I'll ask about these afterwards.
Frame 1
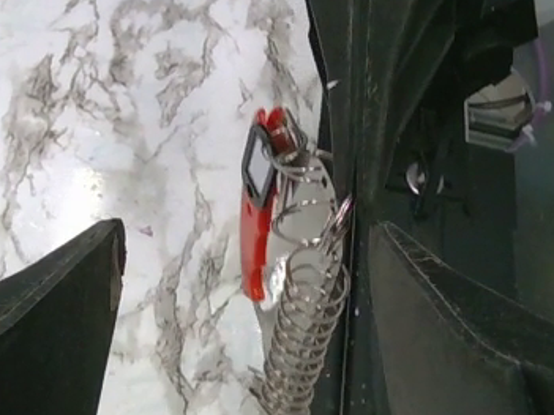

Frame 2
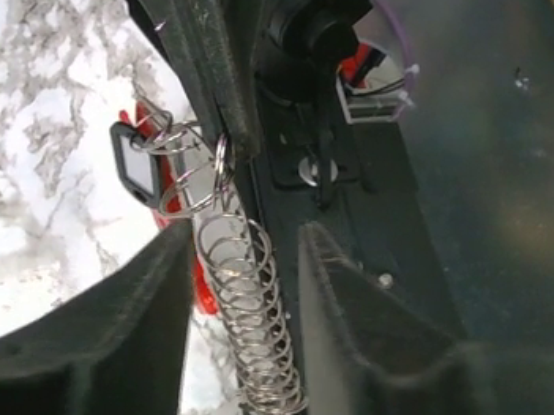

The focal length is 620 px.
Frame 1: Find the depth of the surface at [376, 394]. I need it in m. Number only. 0.409
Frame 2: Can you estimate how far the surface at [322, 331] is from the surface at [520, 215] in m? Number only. 0.447
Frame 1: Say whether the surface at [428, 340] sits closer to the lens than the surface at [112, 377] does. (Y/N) Y
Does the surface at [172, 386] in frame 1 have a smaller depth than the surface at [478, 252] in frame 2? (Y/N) Y
